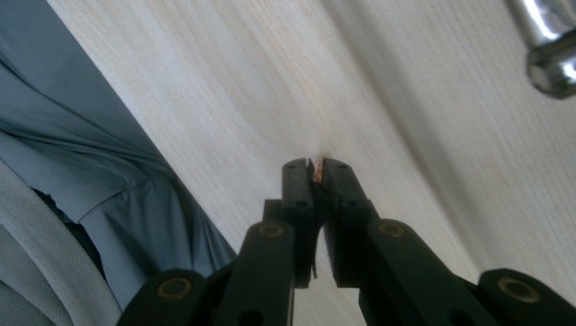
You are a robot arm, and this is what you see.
- viewer distance to the surface at (435,101): 129 millimetres
- d(the surface at (572,158), the surface at (88,296)): 292 millimetres
- measured depth of the surface at (213,281): 63 millimetres
- the surface at (18,246) camera distance: 191 millimetres
- farther object (the surface at (133,103) | the surface at (185,302)): the surface at (133,103)
- direct distance the surface at (435,101)–the surface at (133,103): 143 millimetres
- which farther the surface at (572,158) vs the surface at (88,296): the surface at (88,296)
